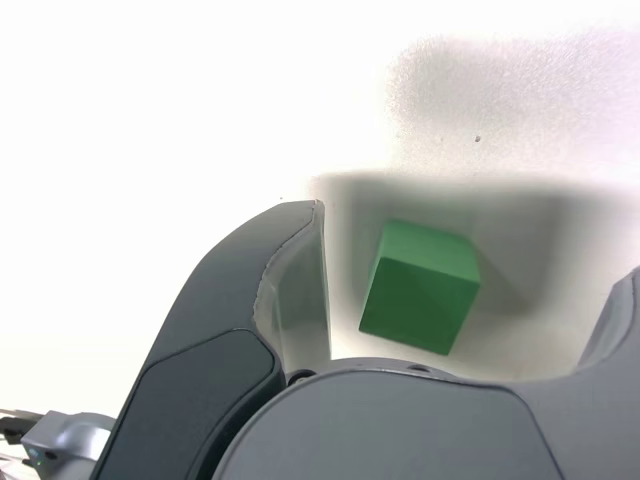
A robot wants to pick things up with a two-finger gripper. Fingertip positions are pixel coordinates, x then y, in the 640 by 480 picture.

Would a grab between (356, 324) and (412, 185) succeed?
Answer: Yes

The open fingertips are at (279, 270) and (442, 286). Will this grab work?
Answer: No

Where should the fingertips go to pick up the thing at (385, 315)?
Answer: [[350, 255], [482, 292]]

